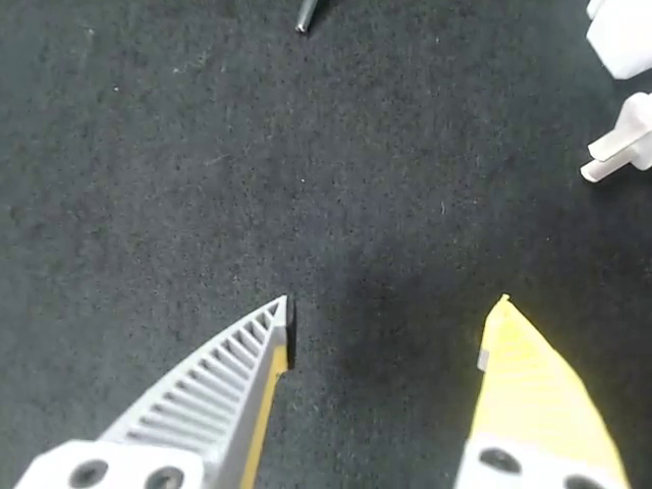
The photo places the spot at pixel <611, 209> at a depth of 14.3 centimeters.
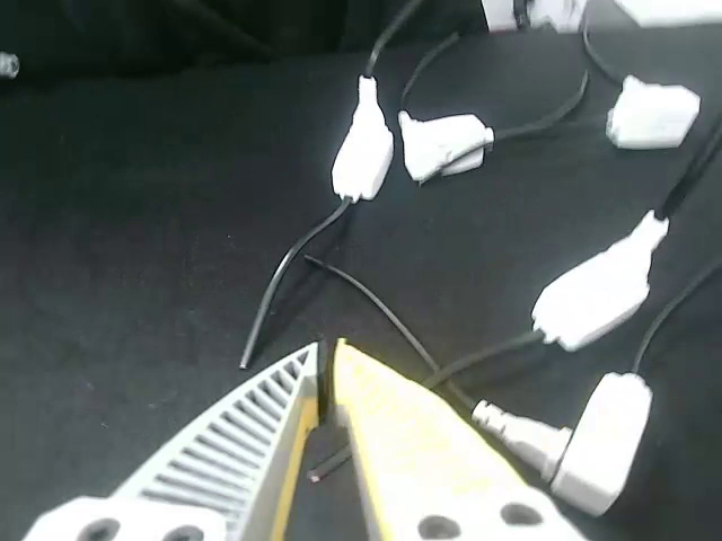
The photo places the spot at pixel <123, 345> at a depth of 26.8 centimeters.
